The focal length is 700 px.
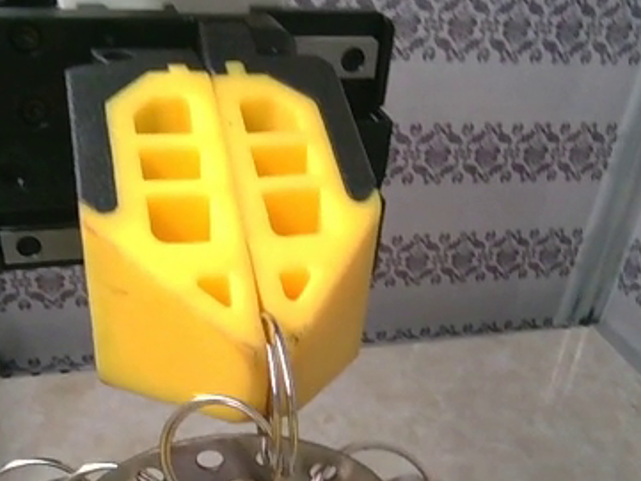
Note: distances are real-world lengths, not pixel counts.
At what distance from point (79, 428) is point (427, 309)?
0.451 m

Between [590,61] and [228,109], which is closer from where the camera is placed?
[228,109]

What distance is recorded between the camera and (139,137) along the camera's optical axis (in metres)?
0.120

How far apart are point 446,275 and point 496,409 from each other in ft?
0.658

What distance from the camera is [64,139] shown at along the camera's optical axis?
155 mm

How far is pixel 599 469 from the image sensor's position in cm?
65.3

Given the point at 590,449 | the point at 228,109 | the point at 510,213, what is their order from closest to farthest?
1. the point at 228,109
2. the point at 590,449
3. the point at 510,213

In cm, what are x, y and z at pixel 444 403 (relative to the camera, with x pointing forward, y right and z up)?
(71.7, 12.8, -16.9)

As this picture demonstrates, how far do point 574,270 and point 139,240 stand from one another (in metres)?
0.886

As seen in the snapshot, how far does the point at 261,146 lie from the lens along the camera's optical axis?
125mm

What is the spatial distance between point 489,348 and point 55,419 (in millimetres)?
482

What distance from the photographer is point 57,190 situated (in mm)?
161

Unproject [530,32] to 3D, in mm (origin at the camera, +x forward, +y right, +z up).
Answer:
(747, 213, 210)

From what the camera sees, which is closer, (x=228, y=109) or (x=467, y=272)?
(x=228, y=109)

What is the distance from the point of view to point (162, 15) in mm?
152

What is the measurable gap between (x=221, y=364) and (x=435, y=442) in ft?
1.975

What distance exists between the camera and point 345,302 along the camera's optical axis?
0.373 ft

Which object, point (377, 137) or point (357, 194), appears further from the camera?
point (377, 137)

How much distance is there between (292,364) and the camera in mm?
101

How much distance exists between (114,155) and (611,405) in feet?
2.416

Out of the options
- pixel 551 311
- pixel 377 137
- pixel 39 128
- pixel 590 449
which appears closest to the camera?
pixel 39 128

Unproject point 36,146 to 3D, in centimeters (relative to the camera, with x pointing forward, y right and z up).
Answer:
(15.4, -6.3, 2.1)

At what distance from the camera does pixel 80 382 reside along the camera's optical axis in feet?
2.270
